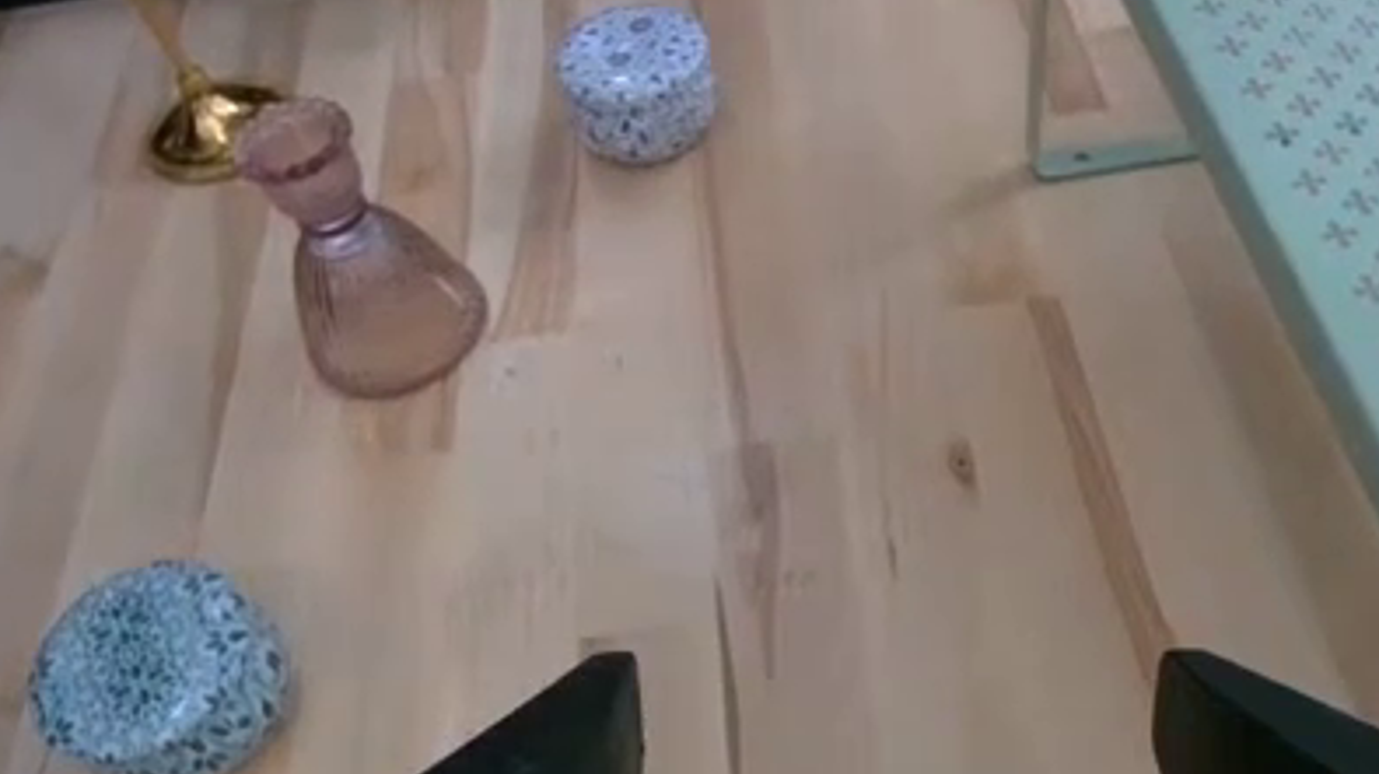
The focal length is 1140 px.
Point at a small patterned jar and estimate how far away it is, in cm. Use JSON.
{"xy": [631, 54], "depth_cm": 44.4}
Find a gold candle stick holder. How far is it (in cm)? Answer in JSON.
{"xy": [187, 145], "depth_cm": 49.7}
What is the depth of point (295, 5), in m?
0.559
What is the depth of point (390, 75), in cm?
52.0
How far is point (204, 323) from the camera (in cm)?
44.1
